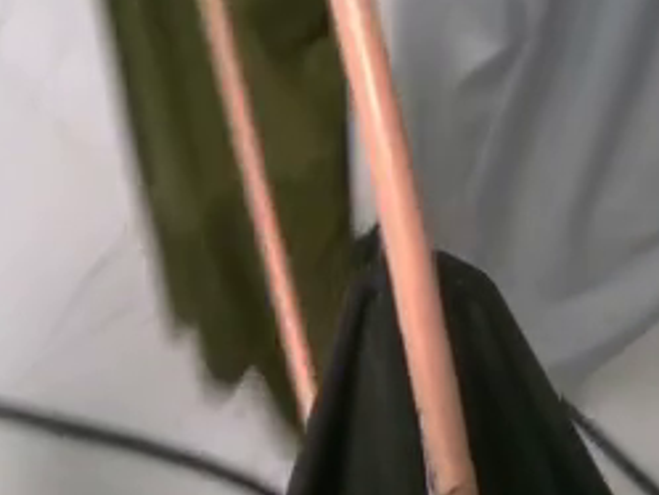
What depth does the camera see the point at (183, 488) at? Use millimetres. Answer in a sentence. The estimated depth of the point at (183, 488) from the camera is 1132 mm.
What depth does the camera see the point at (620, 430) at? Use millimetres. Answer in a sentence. The estimated depth of the point at (620, 430) from the camera is 1148 mm.
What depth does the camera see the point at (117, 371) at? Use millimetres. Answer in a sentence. The estimated depth of the point at (117, 371) from the camera is 1227 mm.
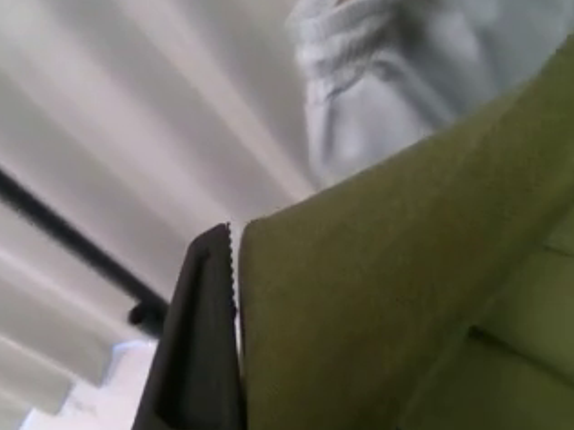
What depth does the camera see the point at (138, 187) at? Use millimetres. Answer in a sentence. The estimated depth of the point at (138, 187) from the camera is 1209 mm.
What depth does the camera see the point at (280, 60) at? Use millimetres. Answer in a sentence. The estimated depth of the point at (280, 60) from the camera is 1127 mm.
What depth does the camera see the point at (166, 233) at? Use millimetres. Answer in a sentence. The estimated depth of the point at (166, 233) from the camera is 1311 mm.
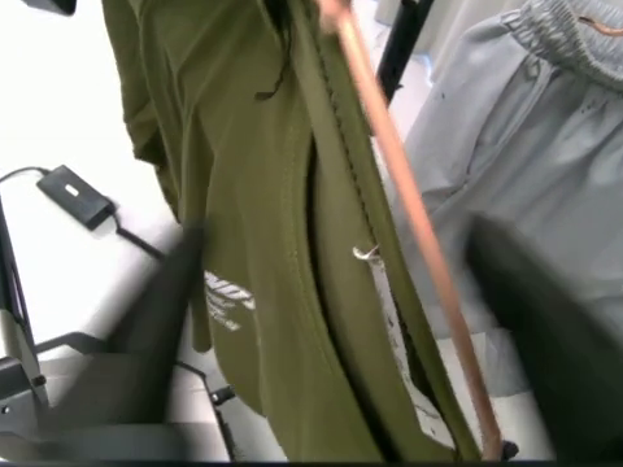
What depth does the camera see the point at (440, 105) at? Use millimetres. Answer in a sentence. The estimated depth of the point at (440, 105) from the camera is 391 mm.
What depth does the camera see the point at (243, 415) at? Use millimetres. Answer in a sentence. The estimated depth of the point at (243, 415) from the camera is 1003 mm.
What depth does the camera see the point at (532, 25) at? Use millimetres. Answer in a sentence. The estimated depth of the point at (532, 25) from the camera is 308 mm.
